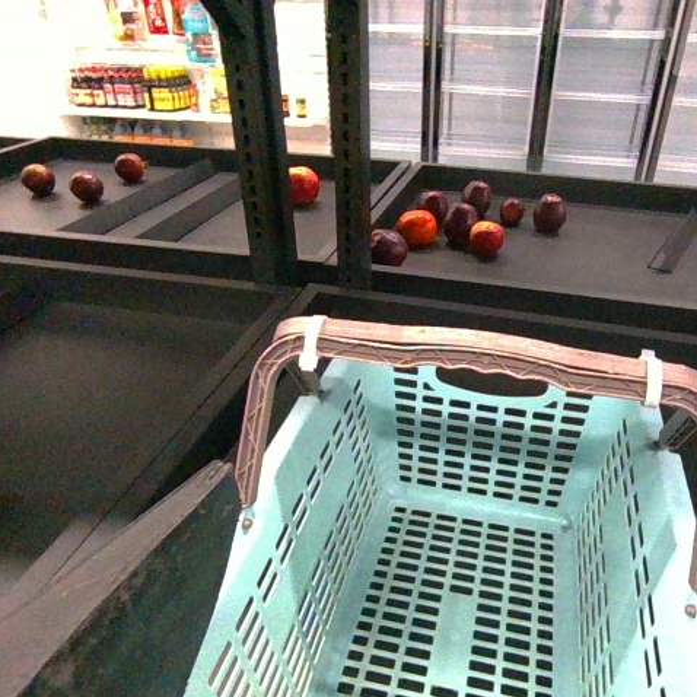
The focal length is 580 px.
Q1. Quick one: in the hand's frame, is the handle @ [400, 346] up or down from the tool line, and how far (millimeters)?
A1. 97 millimeters down

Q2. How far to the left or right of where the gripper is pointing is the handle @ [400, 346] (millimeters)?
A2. 19 millimeters left

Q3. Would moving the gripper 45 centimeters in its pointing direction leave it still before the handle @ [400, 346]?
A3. No

